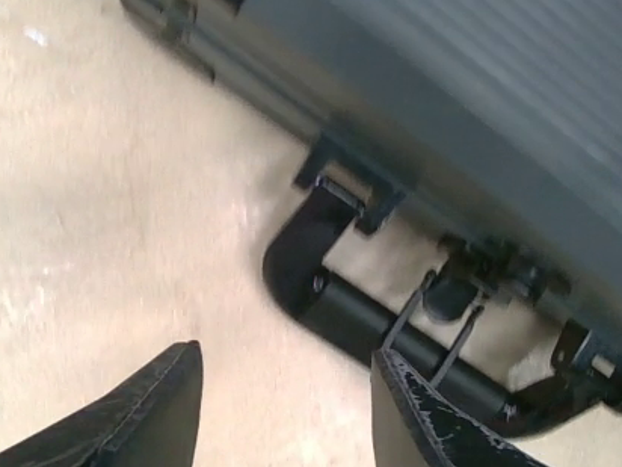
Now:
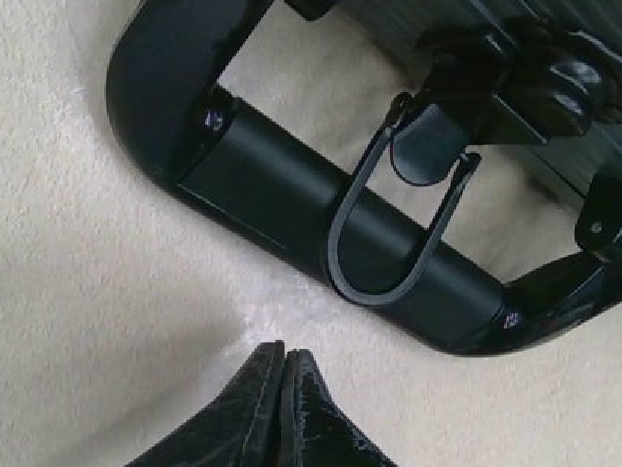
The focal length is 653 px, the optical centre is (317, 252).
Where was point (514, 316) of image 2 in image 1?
[512, 412]
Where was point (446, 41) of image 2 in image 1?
[449, 244]
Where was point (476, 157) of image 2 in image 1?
[480, 308]
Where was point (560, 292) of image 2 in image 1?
[545, 399]
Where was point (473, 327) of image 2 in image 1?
[486, 416]
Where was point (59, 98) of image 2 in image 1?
[238, 265]
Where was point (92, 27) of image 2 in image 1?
[259, 228]
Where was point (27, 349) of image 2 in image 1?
[210, 403]
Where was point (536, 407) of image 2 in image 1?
out of view
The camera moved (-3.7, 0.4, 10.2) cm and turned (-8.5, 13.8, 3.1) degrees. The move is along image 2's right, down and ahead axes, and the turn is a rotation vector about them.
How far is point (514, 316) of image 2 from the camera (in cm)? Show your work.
Match in image 1: (512, 412)
Lens distortion: small
Corrected for the turn = (512, 412) rotated by (8.5, -13.8, -3.1) degrees = (352, 301)
Parallax in x = 352 - 514 = -162 px
Pixels from centre = 352 - 317 = 35 px
Depth = (focal length * move right - pixels from centre * move ahead) / parallax = (653 * (-3.7) - 35 * 10.2) / (-162) = (-2416.1 - 357) / (-162) = -2773.1 / (-162) = 17.1 cm
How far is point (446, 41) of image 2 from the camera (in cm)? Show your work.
Match in image 1: (449, 244)
Lens distortion: small
Corrected for the turn = (449, 244) rotated by (8.5, -13.8, -3.1) degrees = (287, 144)
Parallax in x = 287 - 446 = -159 px
Pixels from centre = 287 - 317 = -30 px
Depth = (focal length * move right - pixels from centre * move ahead) / parallax = (653 * (-3.7) - (-30) * 10.2) / (-159) = (-2416.1 - (-306)) / (-159) = -2110.1 / (-159) = 13.3 cm
